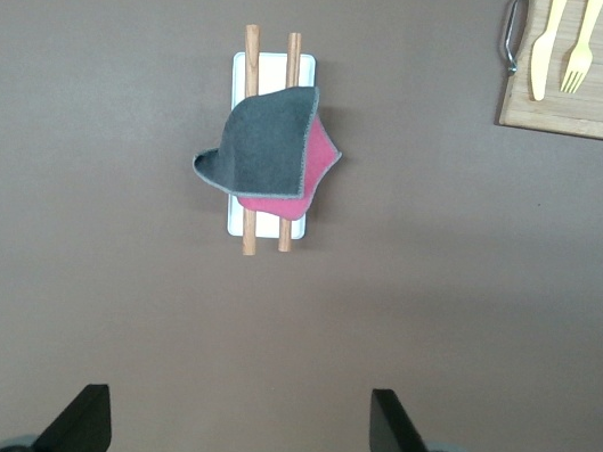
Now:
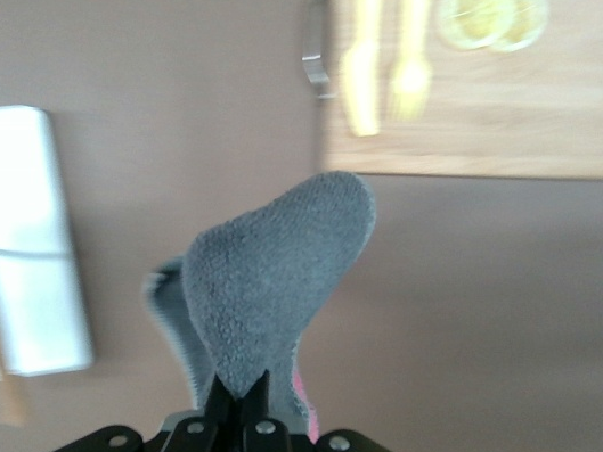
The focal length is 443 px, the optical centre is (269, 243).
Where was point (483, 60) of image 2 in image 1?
out of view
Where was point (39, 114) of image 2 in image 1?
[317, 60]
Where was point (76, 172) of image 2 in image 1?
[331, 102]
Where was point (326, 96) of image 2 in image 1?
[514, 69]
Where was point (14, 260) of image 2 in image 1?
hidden
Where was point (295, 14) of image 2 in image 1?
[502, 8]
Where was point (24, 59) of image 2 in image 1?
[312, 22]
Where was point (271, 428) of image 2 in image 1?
on the gripper
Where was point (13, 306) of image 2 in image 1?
hidden
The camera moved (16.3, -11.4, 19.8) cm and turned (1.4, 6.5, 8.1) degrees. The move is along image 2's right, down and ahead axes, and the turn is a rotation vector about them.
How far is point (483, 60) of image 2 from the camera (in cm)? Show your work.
Match in image 1: out of view, so can't triangulate
Estimated depth: about 40.8 cm
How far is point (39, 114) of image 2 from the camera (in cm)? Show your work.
Match in image 1: (317, 60)
Lens distortion: small
Corrected for the turn = (317, 60) rotated by (-1.4, -6.5, -8.1) degrees = (241, 72)
Shift in x = 241 - 39 = 202 px
Pixels from centre = 241 - 269 = -28 px
Depth = (focal length * move right - pixels from centre * move ahead) / shift = (443 * 16.3 - (-28) * 19.8) / 202 = (7220.9 - (-554.4)) / 202 = 7775.3 / 202 = 38.5 cm
